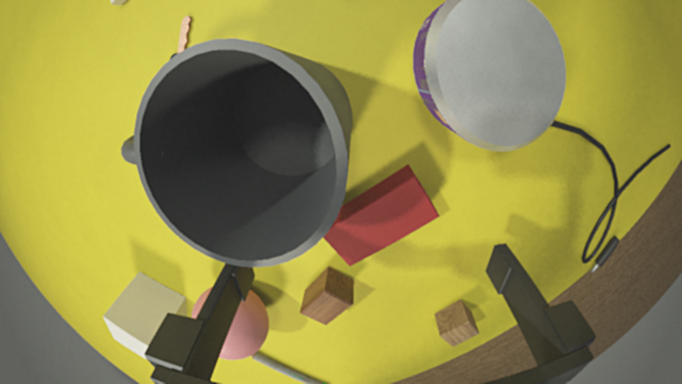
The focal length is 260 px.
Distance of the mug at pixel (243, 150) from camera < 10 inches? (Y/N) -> Y.
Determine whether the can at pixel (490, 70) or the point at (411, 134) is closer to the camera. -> The can at pixel (490, 70).
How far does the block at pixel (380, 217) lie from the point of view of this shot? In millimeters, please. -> About 148 millimeters.
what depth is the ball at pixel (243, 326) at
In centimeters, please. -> About 16.1 centimeters.
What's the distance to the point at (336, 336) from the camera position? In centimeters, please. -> About 23.2 centimeters.
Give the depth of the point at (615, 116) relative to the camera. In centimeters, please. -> About 12.2 centimeters.
